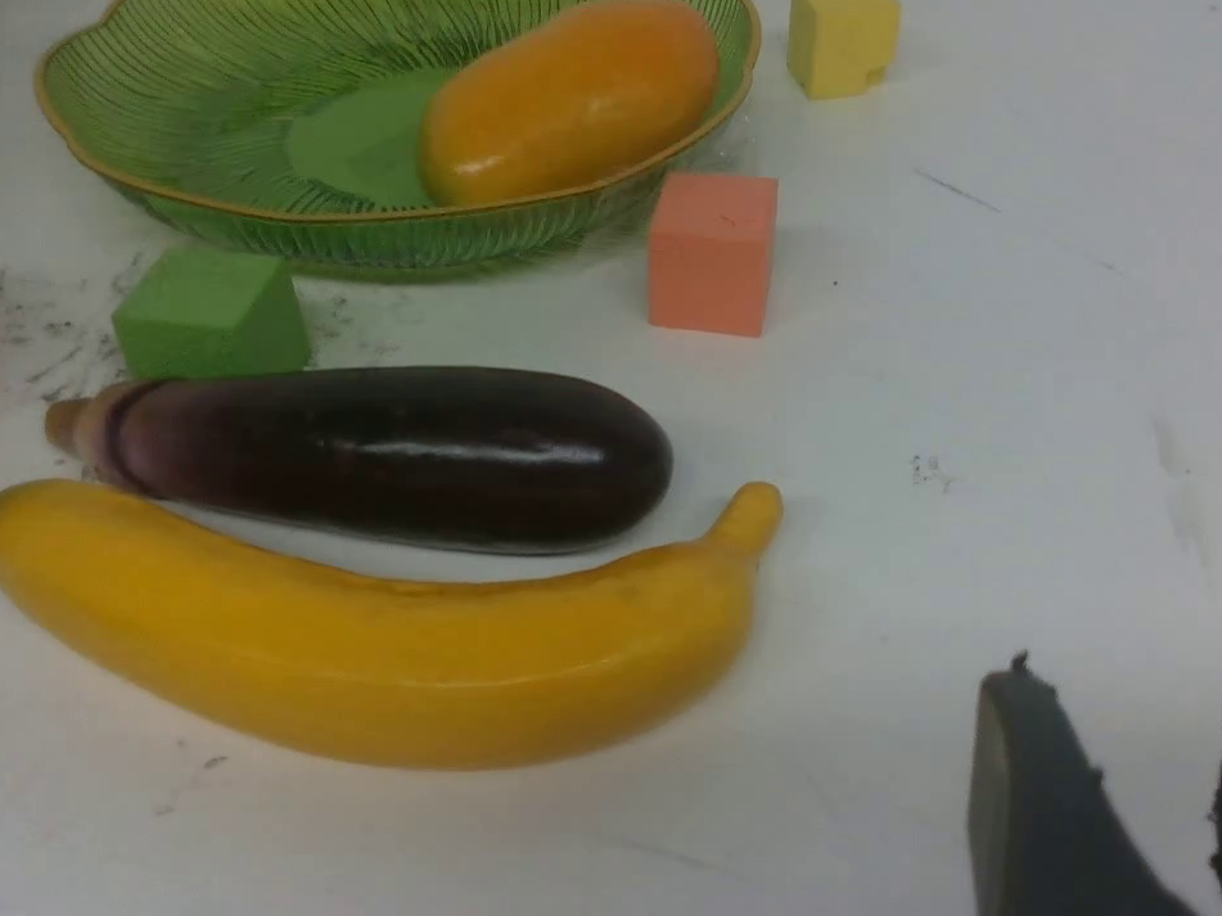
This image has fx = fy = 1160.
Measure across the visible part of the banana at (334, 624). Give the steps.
Actual size ≈ 15.7 cm
Opposite edges: (37, 623), (749, 627)
Size in the image = sqrt((749 - 37)^2 + (627 - 623)^2) = 712 px
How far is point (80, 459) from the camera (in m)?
0.315
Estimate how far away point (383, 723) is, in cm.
23.0
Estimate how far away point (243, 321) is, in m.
0.308
